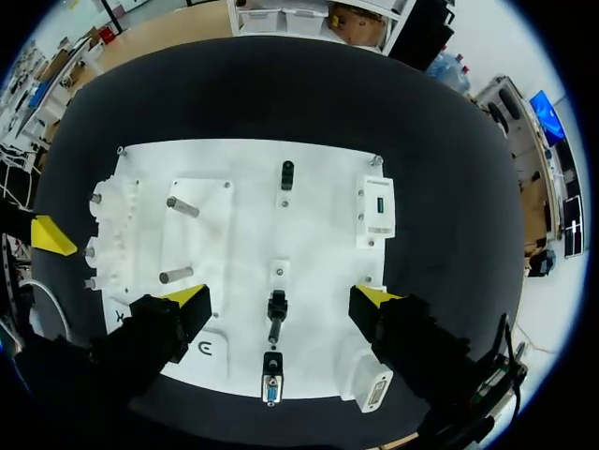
**Give the depth of the white socket block @ (379, 209) relative to the camera.**
It's about 14.7 cm away.

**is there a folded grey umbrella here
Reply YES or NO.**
NO

**What is the depth value of the point at (165, 292)?**
The camera is 14.6 cm from the point at (165, 292).

**how far away is the point at (120, 198) from the camera in this shot**
About 14.0 cm from the camera.

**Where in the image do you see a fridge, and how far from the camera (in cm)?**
I can't tell, because I don't see any fridge.

